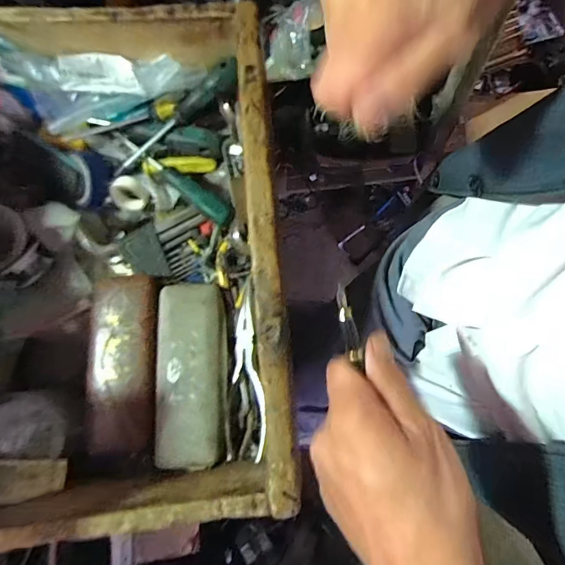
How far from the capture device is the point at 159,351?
370 millimetres

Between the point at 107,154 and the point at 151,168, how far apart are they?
4.5 centimetres

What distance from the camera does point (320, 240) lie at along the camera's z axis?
41.42 inches

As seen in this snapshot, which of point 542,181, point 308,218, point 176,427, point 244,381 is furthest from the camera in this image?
point 308,218

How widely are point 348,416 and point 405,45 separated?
18.8 centimetres

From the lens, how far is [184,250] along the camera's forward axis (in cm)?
42.5

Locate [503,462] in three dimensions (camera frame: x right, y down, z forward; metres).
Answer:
(0.216, 0.174, 0.382)

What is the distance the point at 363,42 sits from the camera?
0.18 m

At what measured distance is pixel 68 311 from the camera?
1.281 ft

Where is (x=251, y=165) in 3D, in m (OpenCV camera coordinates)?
(-0.022, -0.091, 0.316)

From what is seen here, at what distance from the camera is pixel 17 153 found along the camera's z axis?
1.345 ft

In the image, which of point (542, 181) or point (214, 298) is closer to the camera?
point (542, 181)

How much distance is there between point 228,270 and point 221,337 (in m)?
0.06

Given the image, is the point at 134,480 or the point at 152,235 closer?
the point at 134,480

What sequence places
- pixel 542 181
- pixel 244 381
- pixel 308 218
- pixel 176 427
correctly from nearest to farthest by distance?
pixel 542 181, pixel 176 427, pixel 244 381, pixel 308 218

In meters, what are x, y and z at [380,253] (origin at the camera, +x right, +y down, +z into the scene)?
(0.250, -0.074, 0.997)

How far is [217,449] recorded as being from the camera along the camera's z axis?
0.36 meters

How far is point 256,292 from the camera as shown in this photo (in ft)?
1.00

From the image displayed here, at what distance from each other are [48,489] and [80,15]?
1.218 ft

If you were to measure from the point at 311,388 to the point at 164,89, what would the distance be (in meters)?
0.34

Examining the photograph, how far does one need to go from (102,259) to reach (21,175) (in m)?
0.11

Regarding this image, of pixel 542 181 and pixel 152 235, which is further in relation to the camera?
pixel 152 235

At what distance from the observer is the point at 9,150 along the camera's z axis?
407 millimetres
